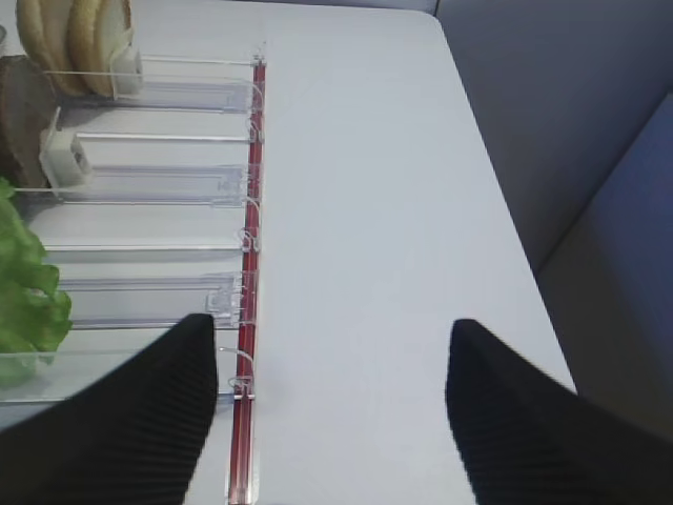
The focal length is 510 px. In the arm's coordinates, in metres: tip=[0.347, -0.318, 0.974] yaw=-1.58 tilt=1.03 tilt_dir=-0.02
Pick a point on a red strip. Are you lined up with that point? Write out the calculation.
Red strip: pixel (250, 264)
Going straight down, the gripper lands at: (327, 498)
Gap right in the picture ≈ -0.054 m
Gap up in the picture ≈ 0.144 m
Picture right, in the arm's axes = (cos(yaw), sin(yaw)) = (cos(-1.58), sin(-1.58)) = (-0.009, -1.000)
Picture up, in the arm's axes = (-sin(yaw), cos(yaw)) = (1.000, -0.009)
Move = gap right × picture right + gap up × picture up = -0.054 × (-0.009, -1.000) + 0.144 × (1.000, -0.009) = (0.144, 0.053) m
Goal = tip + move = (0.347, -0.318) + (0.144, 0.053) = (0.491, -0.265) m
Length of the move = √(0.144² + 0.053²) = 0.153 m
Lined up (within 0.02 m)? 0.153 ≥ 0.02, so no
